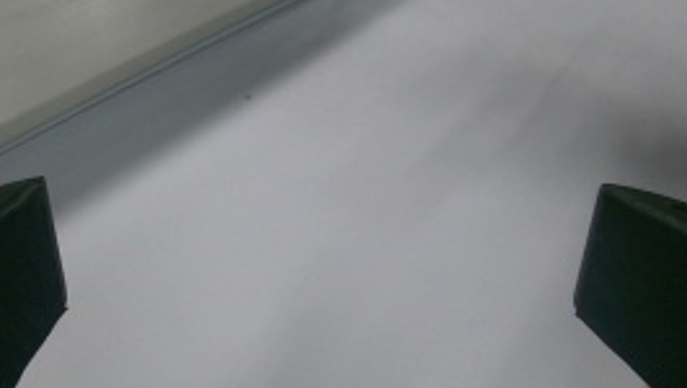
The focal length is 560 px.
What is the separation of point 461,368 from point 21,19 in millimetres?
249

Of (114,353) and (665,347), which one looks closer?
(665,347)

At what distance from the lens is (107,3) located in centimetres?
27.8

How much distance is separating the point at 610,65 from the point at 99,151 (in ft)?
0.983

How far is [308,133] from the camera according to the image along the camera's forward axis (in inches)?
10.36

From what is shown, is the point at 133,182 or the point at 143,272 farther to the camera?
the point at 133,182

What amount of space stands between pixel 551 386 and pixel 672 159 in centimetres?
16.8

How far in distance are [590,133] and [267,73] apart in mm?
170

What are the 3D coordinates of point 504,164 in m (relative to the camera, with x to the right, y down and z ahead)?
(0.075, -0.014, 0.275)

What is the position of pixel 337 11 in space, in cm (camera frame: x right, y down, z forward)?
(-0.5, -11.0, 34.5)

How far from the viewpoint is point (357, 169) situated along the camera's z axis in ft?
0.829

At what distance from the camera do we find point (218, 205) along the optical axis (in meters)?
0.222

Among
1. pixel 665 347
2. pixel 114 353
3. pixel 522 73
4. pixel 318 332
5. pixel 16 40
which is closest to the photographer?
pixel 665 347

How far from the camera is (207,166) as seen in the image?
23.5 cm

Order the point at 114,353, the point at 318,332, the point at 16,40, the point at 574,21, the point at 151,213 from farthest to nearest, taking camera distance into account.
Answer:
the point at 574,21 > the point at 16,40 > the point at 151,213 > the point at 318,332 > the point at 114,353

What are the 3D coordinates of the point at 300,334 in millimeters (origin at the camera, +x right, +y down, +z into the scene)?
(-15, 48, 188)

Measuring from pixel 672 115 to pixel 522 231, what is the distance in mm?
150

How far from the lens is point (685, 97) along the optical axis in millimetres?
349

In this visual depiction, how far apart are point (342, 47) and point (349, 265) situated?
152mm

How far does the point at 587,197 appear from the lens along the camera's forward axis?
0.886 feet

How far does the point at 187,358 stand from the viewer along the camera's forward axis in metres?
0.174

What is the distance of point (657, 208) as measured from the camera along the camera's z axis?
8.8cm

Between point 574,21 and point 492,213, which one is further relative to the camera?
point 574,21
